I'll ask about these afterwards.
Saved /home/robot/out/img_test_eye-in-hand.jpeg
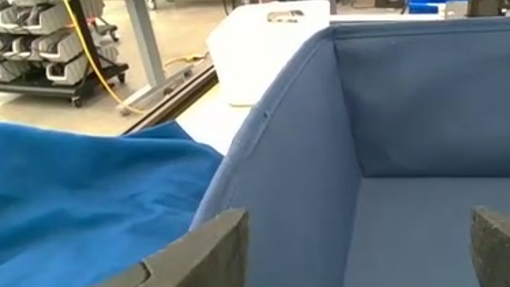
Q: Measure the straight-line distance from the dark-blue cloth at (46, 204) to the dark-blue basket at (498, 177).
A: Roughly 334 millimetres.
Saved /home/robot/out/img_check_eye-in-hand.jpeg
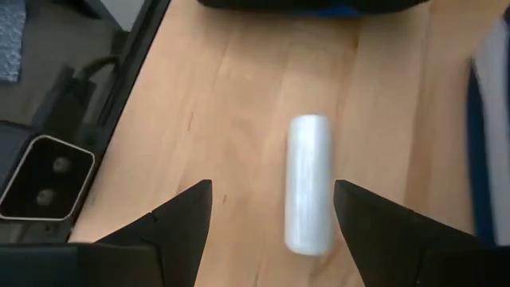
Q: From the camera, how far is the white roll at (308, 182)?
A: Roughly 141 millimetres.
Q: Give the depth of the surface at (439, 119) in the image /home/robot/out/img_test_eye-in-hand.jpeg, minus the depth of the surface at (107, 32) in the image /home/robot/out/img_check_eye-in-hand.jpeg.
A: 140 millimetres.
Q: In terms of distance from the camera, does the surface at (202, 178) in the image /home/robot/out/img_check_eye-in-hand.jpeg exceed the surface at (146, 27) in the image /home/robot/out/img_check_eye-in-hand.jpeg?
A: No.
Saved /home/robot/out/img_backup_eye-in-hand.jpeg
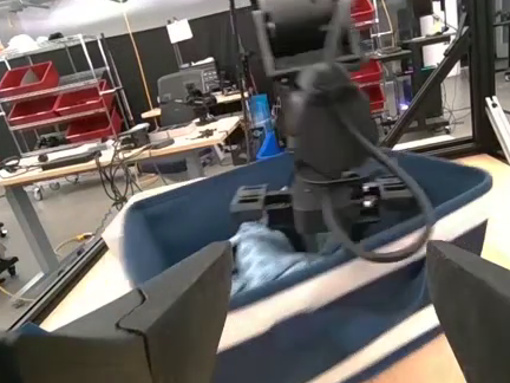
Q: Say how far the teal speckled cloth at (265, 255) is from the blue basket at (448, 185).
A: Roughly 169 millimetres.
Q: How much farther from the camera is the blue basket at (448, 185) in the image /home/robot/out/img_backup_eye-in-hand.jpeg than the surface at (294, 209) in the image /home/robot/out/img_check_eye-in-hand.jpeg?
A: 172 millimetres.
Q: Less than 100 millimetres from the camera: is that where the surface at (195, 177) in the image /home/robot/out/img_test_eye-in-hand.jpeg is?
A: No.
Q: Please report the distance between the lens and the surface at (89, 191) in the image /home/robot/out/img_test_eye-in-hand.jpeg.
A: Roughly 314 millimetres.
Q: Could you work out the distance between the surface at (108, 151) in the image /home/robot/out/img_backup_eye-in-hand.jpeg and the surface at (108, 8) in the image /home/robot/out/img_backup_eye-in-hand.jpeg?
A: Roughly 3265 millimetres.
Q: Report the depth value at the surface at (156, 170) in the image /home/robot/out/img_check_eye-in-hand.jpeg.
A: Roughly 162 millimetres.
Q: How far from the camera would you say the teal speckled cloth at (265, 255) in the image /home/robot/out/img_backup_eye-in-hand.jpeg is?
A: Roughly 304 millimetres.
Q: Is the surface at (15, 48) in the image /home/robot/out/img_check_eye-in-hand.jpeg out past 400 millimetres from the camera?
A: No.
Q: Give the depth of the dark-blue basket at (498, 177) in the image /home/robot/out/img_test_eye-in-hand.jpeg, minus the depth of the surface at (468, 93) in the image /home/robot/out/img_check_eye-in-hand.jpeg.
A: 173 millimetres.
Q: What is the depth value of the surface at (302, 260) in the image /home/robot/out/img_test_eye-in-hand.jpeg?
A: Roughly 222 millimetres.
